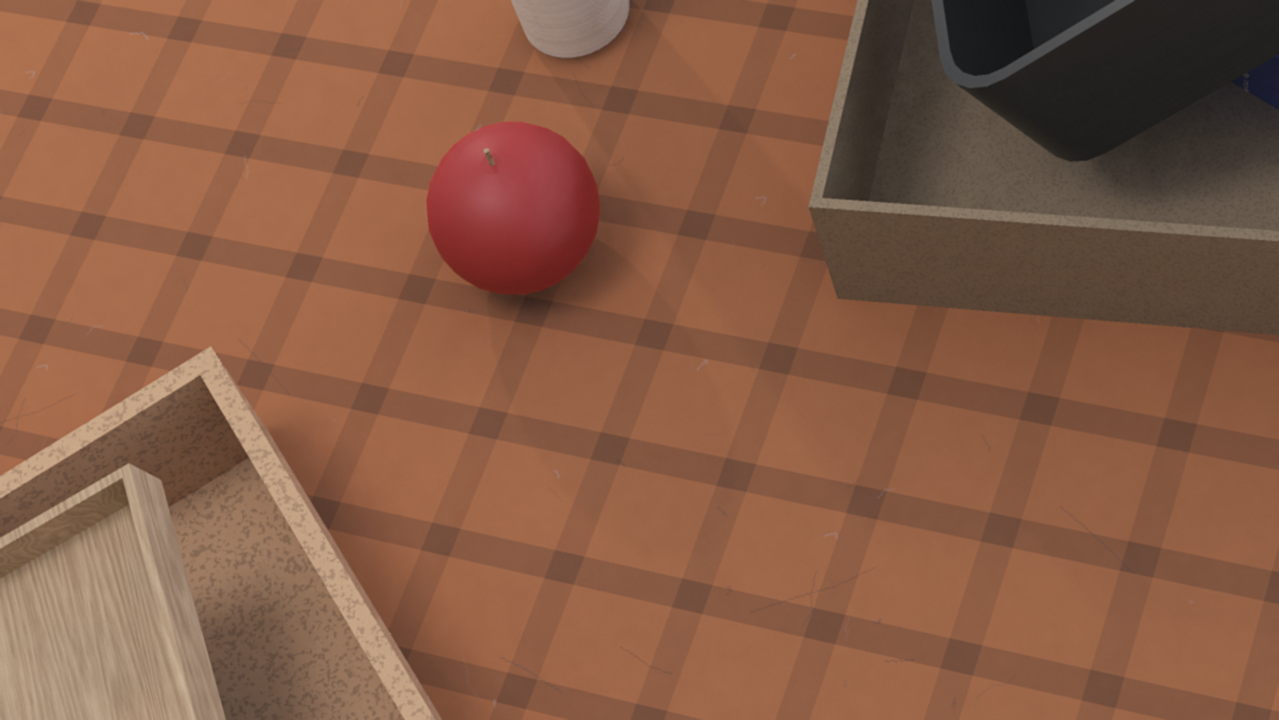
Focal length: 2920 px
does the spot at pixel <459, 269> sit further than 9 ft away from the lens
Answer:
no
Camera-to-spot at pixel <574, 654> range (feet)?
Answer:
roughly 4.1 ft
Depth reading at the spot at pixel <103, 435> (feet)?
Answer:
roughly 4.1 ft
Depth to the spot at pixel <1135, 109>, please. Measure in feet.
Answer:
roughly 4.0 ft
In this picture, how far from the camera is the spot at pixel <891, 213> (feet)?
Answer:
roughly 4.0 ft
